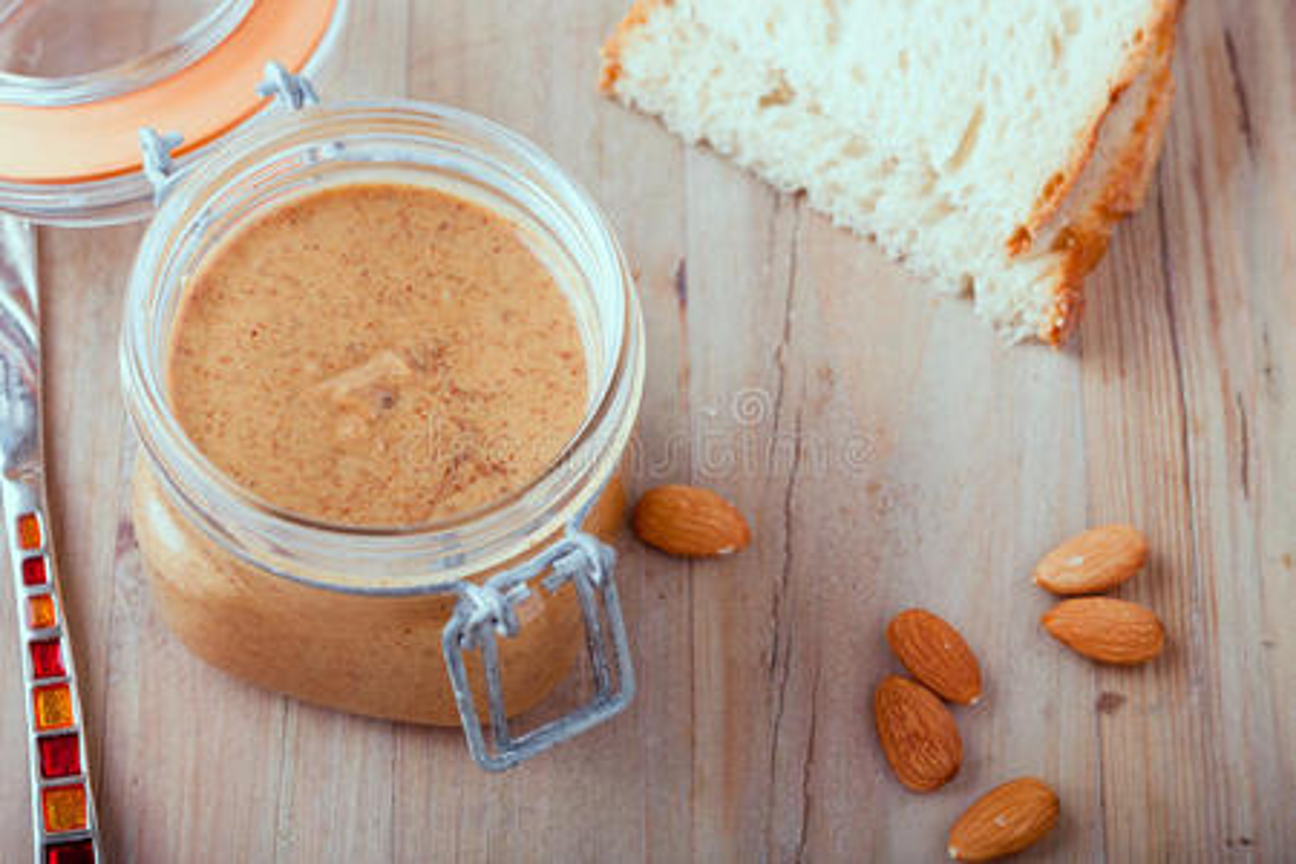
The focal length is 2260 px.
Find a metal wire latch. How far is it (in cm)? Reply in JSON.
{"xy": [502, 620], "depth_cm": 35.8}
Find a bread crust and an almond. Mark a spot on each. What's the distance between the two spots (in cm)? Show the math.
Bread crust: pixel (1110, 200), depth ≈ 46.5 cm
Almond: pixel (1107, 629), depth ≈ 43.6 cm
Gap across the image ≈ 8.6 cm
Depth gap = 46.5 - 43.6 = 2.9 cm
Straight-line distance = √(gap across the image² + depth gap²) = √(8.6² + 2.9²) = 9.1 cm
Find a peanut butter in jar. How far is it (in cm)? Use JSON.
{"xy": [372, 436], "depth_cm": 37.4}
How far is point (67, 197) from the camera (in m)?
0.447
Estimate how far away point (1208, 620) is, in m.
0.446
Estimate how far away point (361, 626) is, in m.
0.383
